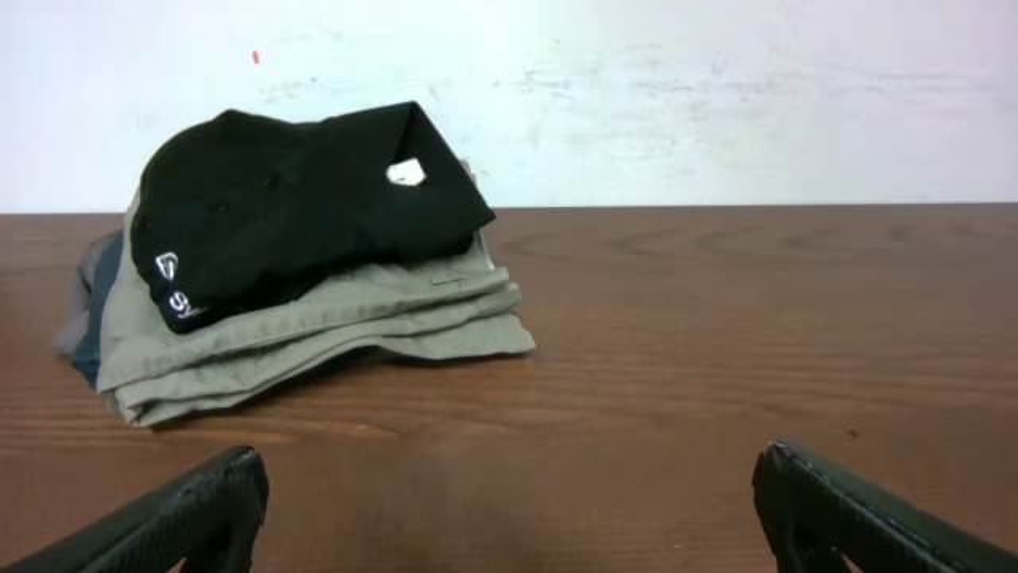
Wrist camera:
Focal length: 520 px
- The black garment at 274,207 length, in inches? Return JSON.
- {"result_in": 9}
